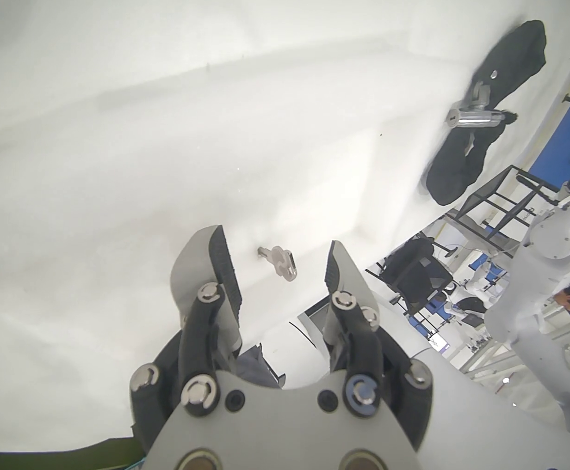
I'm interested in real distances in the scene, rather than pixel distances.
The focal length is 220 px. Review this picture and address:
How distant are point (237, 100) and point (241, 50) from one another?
0.065 ft

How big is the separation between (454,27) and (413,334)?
21.51 inches

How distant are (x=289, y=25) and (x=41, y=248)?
155mm

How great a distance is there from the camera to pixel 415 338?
491 mm

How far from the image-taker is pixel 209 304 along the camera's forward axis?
3.34 inches

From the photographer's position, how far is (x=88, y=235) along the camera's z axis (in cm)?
10.3

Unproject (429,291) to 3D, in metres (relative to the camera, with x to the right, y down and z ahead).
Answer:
(1.216, 0.473, 1.842)

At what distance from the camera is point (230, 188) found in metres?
0.134

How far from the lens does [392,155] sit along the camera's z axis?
20.8 cm

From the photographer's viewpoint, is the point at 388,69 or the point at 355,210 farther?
the point at 355,210

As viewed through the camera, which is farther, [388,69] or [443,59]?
[443,59]

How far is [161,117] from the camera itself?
9.3 cm

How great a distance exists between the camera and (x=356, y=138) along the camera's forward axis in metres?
0.169

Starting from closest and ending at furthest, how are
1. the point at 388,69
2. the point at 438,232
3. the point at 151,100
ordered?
the point at 151,100 → the point at 388,69 → the point at 438,232

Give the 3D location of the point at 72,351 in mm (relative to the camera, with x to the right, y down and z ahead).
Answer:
(-145, 80, 135)

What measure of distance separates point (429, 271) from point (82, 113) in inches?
88.17

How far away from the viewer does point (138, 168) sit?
0.100m

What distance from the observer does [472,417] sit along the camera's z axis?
33.5 centimetres

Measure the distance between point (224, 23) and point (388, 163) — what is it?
7.03 inches

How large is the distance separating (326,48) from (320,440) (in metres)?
0.160

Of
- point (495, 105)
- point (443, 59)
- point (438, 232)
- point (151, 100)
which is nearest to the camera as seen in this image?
point (151, 100)

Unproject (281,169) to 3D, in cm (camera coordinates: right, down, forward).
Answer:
(-0.2, -4.3, 14.6)

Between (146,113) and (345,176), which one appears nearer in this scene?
(146,113)
